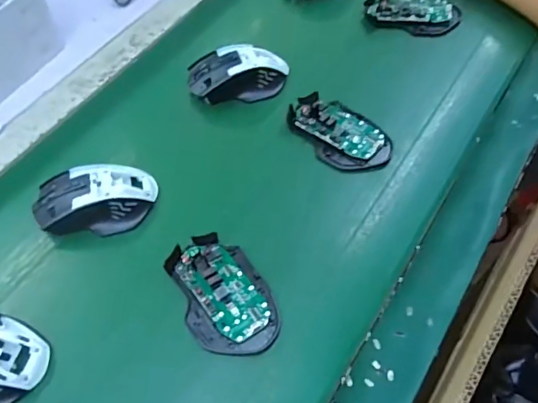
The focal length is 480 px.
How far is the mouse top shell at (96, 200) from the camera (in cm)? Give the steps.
Edge pixels: (34, 202), (156, 201)
Real size: about 11.7 cm
Size in pixels = sqrt((156 - 34)^2 + (202 - 201)^2) = 122 px
Distance = focal length * real size / size in pixels = 480 * 11.7 / 122 = 46.0 cm
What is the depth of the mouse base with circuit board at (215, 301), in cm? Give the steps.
Edge pixels: (200, 235), (247, 355)
Real size: about 11.1 cm
Size in pixels = sqrt((247 - 200)^2 + (355 - 235)^2) = 129 px
Distance = focal length * real size / size in pixels = 480 * 11.1 / 129 = 41.3 cm
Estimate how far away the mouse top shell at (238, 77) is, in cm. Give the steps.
Edge pixels: (188, 76), (289, 70)
Real size: about 11.5 cm
Size in pixels = sqrt((289 - 188)^2 + (76 - 70)^2) = 101 px
Distance = focal length * real size / size in pixels = 480 * 11.5 / 101 = 54.7 cm
